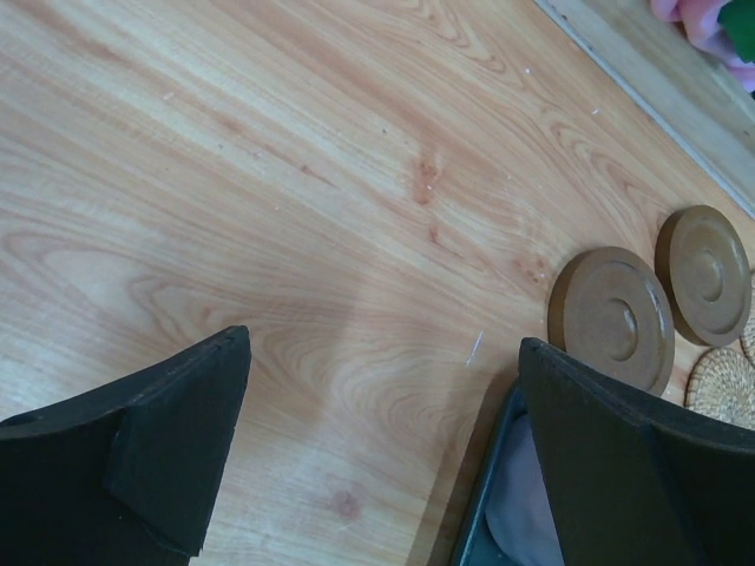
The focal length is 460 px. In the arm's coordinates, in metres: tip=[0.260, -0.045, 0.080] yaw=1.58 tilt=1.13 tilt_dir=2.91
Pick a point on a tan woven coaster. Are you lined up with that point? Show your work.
Tan woven coaster: at (722, 382)
Where the gripper would land, going straight down: (312, 352)
Gap right in the picture ≈ 0.333 m
Gap up in the picture ≈ -0.007 m
Picture right, in the arm's axes = (cos(yaw), sin(yaw)) = (cos(1.58), sin(1.58)) = (-0.009, 1.000)
Picture up, in the arm's axes = (-sin(yaw), cos(yaw)) = (-1.000, -0.009)
Move = gap right · picture right + gap up · picture up = 0.333 · (-0.009, 1.000) + (-0.007) · (-1.000, -0.009) = (0.004, 0.333) m
New position = tip + move = (0.260, -0.045) + (0.004, 0.333) = (0.264, 0.288) m
Distance to move = √(0.004² + 0.333²) = 0.333 m
Lined up (within 0.02 m)? 0.333 ≥ 0.02, so no
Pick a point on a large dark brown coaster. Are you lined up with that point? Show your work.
Large dark brown coaster: at (701, 258)
Where the gripper would land, going straight down: (312, 352)
Gap right in the picture ≈ 0.304 m
Gap up in the picture ≈ 0.087 m
Picture right, in the arm's axes = (cos(yaw), sin(yaw)) = (cos(1.58), sin(1.58)) = (-0.009, 1.000)
Picture up, in the arm's axes = (-sin(yaw), cos(yaw)) = (-1.000, -0.009)
Move = gap right · picture right + gap up · picture up = 0.304 · (-0.009, 1.000) + 0.087 · (-1.000, -0.009) = (-0.090, 0.303) m
New position = tip + move = (0.260, -0.045) + (-0.090, 0.303) = (0.170, 0.258) m
Distance to move = √((-0.090)² + 0.303²) = 0.316 m
Lined up (within 0.02 m)? 0.316 ≥ 0.02, so no
